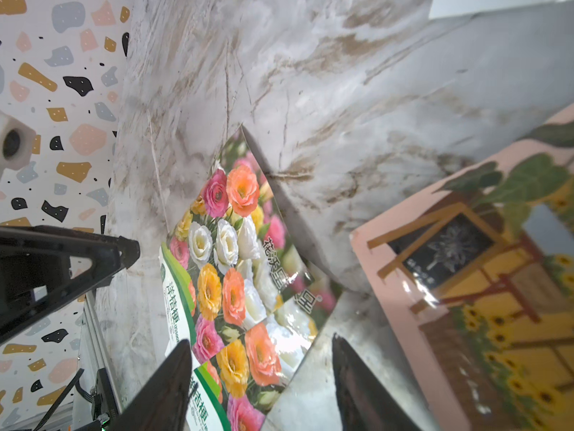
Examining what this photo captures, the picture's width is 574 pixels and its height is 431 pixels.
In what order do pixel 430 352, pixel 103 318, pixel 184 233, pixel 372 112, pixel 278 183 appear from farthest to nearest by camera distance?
1. pixel 103 318
2. pixel 184 233
3. pixel 278 183
4. pixel 372 112
5. pixel 430 352

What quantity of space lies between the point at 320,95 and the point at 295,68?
1.10 inches

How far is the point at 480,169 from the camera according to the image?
86 millimetres

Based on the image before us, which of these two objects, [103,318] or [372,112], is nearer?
[372,112]

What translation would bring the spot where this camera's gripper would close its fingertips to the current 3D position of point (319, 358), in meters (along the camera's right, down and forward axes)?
(0.025, 0.016, 0.027)

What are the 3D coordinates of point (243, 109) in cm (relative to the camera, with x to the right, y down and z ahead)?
(-3.2, -7.1, 17.1)

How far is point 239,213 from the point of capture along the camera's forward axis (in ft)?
0.510

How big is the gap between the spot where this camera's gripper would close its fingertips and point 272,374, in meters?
0.053

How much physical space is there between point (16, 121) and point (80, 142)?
0.382m

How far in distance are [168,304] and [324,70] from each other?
22.9 centimetres

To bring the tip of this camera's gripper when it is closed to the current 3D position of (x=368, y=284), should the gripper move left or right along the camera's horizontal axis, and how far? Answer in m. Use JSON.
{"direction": "right", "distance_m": 0.044}

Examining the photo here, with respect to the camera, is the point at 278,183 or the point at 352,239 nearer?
the point at 352,239

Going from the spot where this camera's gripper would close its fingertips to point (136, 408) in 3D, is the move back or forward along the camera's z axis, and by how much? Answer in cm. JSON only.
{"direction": "back", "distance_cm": 3.6}

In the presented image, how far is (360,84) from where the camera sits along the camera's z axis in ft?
0.380

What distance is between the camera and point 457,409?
0.281 ft

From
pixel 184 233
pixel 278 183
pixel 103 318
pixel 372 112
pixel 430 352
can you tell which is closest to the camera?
pixel 430 352

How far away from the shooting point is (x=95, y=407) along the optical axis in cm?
33.3

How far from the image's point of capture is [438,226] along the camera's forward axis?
0.301 feet

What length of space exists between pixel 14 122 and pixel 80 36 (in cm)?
40.9

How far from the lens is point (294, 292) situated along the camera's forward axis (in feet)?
0.417

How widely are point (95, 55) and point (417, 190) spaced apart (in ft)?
1.922

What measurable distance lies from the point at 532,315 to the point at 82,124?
2.014ft

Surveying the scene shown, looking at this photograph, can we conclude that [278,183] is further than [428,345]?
Yes

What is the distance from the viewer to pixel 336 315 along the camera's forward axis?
117 mm

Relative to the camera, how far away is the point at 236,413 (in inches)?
6.09

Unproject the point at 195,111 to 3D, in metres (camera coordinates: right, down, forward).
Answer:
(-0.086, -0.091, 0.216)

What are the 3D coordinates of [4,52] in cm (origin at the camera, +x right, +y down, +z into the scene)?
(-45.1, -24.2, 33.6)
